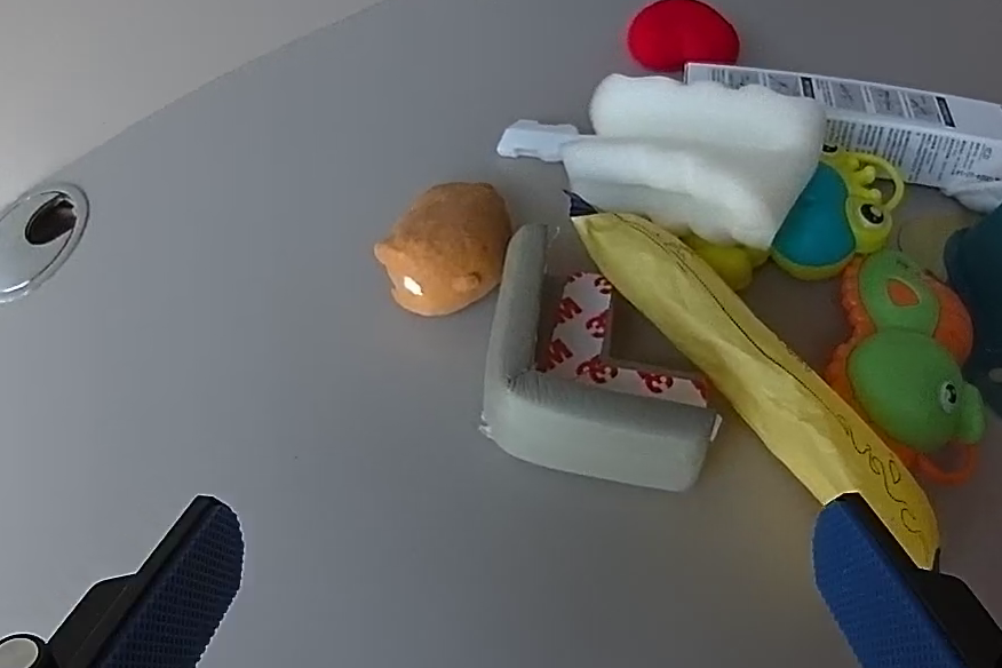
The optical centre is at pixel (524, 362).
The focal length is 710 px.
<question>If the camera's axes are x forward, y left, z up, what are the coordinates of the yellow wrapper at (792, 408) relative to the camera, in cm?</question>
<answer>(15.7, -6.1, -2.0)</answer>
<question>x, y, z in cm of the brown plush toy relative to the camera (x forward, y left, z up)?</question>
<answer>(20.0, 2.5, 2.0)</answer>
